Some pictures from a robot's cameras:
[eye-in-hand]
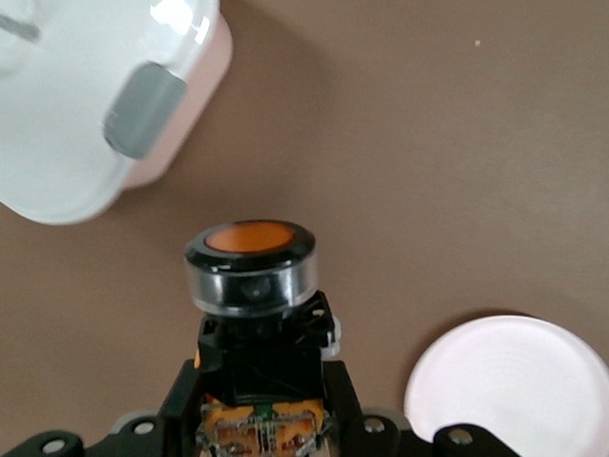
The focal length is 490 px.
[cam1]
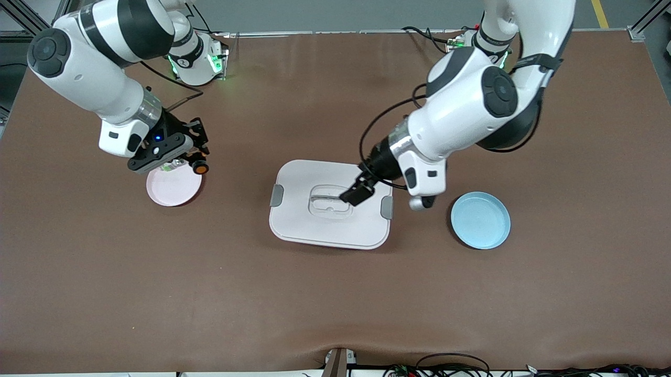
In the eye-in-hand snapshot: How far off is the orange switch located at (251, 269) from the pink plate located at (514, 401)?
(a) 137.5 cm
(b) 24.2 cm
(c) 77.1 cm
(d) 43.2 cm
d

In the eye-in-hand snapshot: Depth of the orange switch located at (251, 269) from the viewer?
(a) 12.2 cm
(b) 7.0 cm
a

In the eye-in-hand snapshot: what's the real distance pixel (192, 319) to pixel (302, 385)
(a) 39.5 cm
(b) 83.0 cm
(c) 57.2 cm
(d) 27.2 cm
a

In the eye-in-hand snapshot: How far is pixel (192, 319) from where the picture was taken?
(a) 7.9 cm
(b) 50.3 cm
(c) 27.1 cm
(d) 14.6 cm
b

